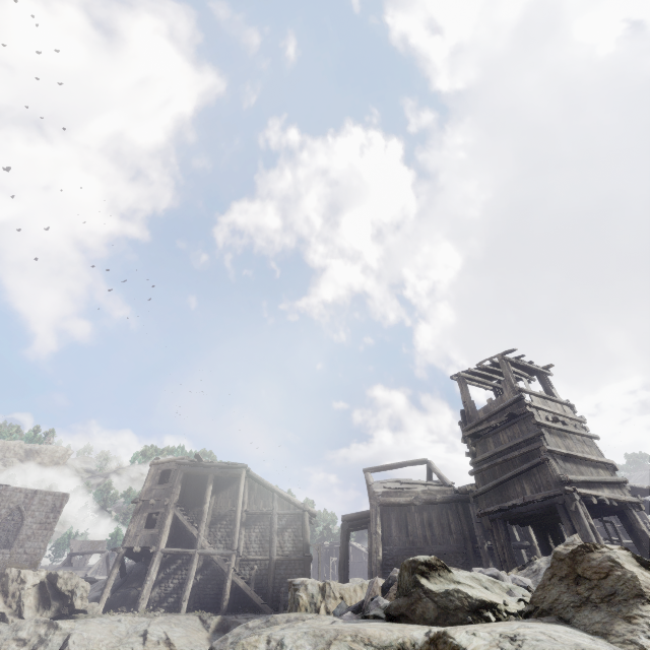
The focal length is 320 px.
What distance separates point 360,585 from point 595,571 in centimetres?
742

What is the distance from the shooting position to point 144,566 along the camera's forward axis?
73.0 feet

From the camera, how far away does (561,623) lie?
2.72 metres

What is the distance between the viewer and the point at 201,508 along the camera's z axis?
2458 centimetres

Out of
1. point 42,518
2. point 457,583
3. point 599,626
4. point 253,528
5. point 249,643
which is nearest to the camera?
point 599,626

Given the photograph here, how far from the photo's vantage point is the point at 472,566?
17.0 metres

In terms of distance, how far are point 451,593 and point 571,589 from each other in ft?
4.52

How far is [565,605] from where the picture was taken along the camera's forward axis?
2896 millimetres

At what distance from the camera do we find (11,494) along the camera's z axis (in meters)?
26.9

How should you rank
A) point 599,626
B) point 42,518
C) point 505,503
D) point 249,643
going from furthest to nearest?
1. point 42,518
2. point 505,503
3. point 249,643
4. point 599,626

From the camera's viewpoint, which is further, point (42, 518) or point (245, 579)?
point (42, 518)

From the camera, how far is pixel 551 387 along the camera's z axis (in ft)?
48.2

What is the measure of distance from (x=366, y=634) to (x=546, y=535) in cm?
1458

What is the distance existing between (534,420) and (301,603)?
32.1ft

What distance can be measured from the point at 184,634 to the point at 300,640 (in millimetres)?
19249

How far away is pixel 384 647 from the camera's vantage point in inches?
110

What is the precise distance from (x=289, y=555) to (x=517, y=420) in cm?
1954

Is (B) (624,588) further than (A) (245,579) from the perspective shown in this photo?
No

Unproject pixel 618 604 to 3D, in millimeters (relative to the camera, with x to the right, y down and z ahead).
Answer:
(2333, 2228, 2588)

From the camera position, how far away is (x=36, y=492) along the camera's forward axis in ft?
91.0

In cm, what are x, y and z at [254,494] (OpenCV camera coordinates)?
(-560, 1342, 2580)

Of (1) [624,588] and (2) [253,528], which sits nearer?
(1) [624,588]

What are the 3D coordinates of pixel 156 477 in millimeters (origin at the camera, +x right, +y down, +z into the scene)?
(-12267, 11155, 23719)
